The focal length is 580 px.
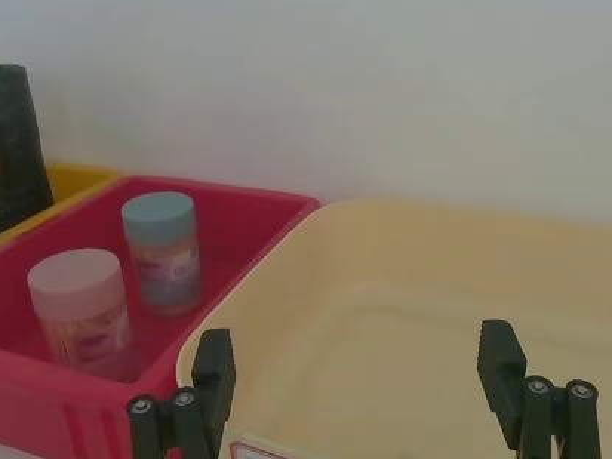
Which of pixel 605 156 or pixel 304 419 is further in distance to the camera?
pixel 605 156

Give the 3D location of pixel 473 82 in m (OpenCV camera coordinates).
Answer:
(0.113, -0.099, 0.386)

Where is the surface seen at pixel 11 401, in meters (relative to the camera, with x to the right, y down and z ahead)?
(-0.148, 0.087, 0.297)

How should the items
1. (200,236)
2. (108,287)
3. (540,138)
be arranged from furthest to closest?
(200,236)
(540,138)
(108,287)

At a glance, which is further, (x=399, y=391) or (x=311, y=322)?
(x=311, y=322)

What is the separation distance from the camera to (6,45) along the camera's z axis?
20.30 inches

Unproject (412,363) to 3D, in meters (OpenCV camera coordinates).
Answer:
(0.070, 0.088, 0.378)

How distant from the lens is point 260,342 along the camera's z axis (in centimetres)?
35.1

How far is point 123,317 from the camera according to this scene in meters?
0.342

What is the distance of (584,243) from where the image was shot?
0.382 meters

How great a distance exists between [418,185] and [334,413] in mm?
181

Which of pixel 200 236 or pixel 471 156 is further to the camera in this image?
pixel 200 236

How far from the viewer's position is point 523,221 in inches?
15.47

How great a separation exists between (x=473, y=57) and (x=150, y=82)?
25.6 cm

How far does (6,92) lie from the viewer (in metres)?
0.445

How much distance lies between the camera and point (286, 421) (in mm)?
340

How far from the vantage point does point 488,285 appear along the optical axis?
419 mm

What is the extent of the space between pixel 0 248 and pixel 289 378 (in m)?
0.205

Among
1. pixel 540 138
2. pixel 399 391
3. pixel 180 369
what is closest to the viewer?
pixel 180 369

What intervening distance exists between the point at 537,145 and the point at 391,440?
216mm

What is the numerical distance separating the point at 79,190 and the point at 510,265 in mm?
368

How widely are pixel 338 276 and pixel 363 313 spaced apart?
1.41 inches

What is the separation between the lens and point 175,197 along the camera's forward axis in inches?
16.53
